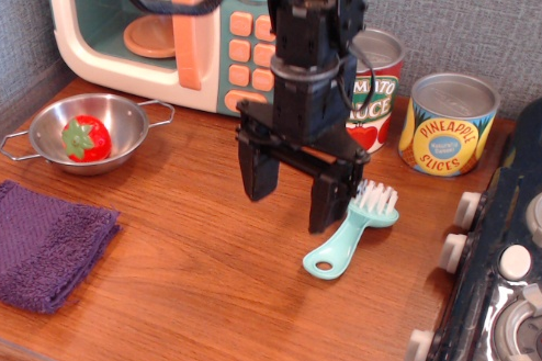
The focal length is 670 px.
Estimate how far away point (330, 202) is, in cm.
41.5
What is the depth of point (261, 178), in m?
0.469
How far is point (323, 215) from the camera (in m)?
0.425
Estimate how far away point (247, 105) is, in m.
0.446
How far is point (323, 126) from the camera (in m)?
0.416
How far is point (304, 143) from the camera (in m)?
0.411
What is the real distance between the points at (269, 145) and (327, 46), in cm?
8.3
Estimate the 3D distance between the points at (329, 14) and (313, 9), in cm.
1.0
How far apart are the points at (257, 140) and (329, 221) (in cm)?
7.2
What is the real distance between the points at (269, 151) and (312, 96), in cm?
6.4
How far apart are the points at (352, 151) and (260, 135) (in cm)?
7.5
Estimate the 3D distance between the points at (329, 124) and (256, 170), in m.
0.063
